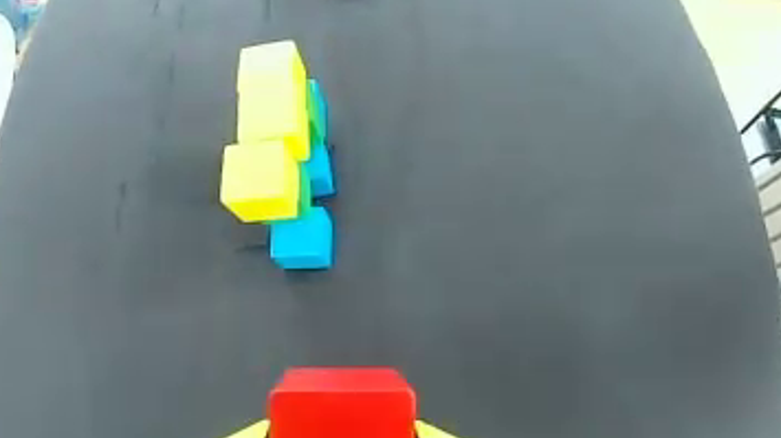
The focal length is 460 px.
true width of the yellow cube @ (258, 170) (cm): 3.7
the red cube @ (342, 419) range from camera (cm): 9.3
